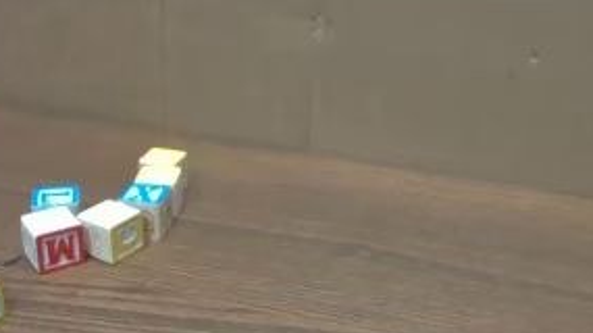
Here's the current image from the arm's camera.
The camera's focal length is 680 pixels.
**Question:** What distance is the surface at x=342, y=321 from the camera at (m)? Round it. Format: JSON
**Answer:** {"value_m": 0.42}

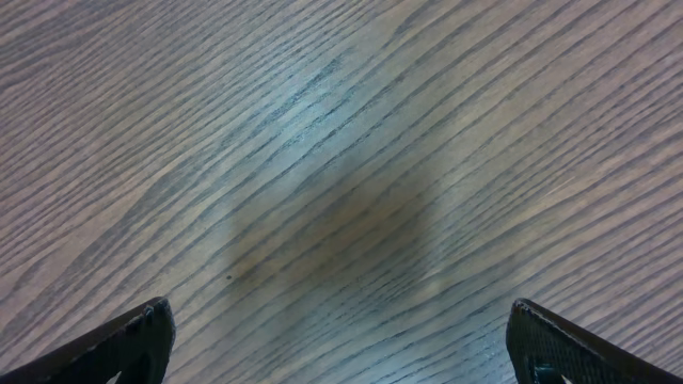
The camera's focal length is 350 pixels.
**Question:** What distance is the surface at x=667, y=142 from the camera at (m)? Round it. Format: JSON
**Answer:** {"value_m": 0.17}

